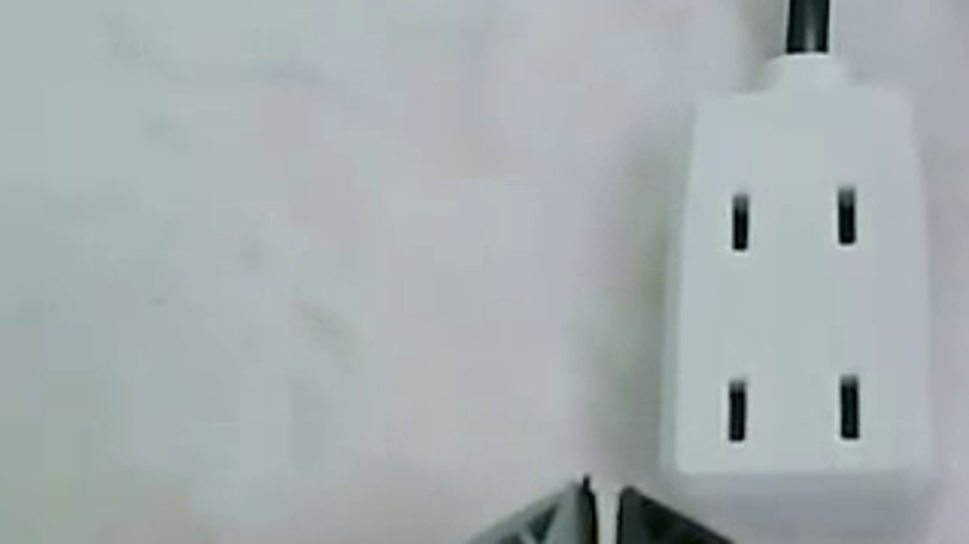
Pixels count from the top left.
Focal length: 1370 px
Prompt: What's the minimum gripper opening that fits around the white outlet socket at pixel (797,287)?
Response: Around 1.1 in.

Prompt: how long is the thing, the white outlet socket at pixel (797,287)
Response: Around 2.2 in.

